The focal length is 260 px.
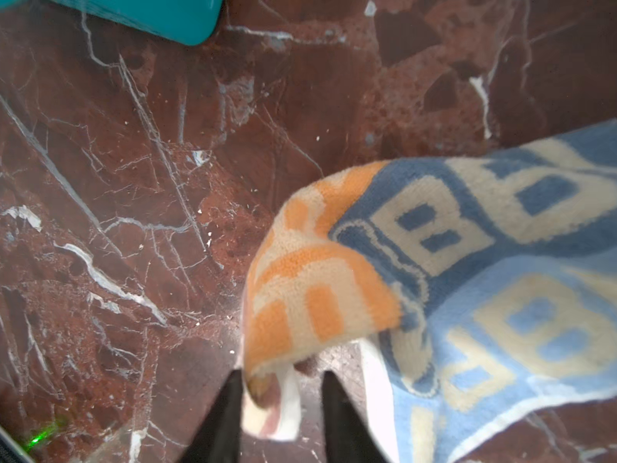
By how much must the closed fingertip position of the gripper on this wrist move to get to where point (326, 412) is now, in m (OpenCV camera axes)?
(0.018, 0.003, -0.009)

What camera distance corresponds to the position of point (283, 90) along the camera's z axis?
14.8 cm

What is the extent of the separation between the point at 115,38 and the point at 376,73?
0.18 metres

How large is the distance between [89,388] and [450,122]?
0.33 m

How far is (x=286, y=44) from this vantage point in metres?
0.15

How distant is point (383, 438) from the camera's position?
0.14 meters

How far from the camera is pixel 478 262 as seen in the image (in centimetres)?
12.2

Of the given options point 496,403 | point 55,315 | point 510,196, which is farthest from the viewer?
point 55,315

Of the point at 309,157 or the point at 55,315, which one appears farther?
the point at 55,315

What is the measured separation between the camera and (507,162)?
4.48 inches

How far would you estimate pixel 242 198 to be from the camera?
0.526 ft

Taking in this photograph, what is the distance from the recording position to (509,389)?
0.13m

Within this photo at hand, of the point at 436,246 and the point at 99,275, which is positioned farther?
the point at 99,275

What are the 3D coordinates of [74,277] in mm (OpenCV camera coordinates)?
(-199, 37, 200)

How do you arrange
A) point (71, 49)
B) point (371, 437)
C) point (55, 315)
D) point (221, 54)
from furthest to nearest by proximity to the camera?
point (55, 315), point (71, 49), point (221, 54), point (371, 437)

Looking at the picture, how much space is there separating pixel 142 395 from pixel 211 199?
163 mm

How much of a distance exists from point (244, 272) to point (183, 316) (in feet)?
0.20

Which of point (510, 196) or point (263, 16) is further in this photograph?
point (263, 16)

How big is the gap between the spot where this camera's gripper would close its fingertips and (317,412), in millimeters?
91

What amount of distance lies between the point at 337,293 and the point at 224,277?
101 mm

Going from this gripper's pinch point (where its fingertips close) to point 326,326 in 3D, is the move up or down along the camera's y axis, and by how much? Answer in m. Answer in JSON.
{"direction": "up", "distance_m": 0.021}

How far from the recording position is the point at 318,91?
145 mm

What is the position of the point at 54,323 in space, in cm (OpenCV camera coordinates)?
(-23.1, 7.8, 21.1)

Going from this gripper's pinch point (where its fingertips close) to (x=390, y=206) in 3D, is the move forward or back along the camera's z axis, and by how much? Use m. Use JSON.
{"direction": "forward", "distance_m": 0.030}

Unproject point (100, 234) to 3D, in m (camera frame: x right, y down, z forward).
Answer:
(-0.165, 0.002, 0.189)

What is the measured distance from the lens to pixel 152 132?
0.17 meters
